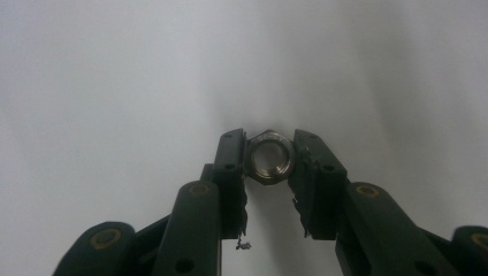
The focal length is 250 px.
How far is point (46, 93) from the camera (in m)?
0.118
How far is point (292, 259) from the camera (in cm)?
12.5
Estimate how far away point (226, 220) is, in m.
0.078
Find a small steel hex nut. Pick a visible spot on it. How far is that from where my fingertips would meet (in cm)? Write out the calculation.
Where the fingertips would meet: at (263, 152), depth ≈ 11.2 cm
Small steel hex nut: at (268, 176), depth ≈ 8.8 cm
Ahead = object depth - fingertip depth = 8.8 - 11.2 = -2.4 cm
Right of the fingertips ≈ 0.0 cm
Down from the fingertips ≈ 0.7 cm
Straight-line distance = √(ahead² + right² + down²) = √((-2.4)² + 0.0² + 0.7²) = 2.5 cm
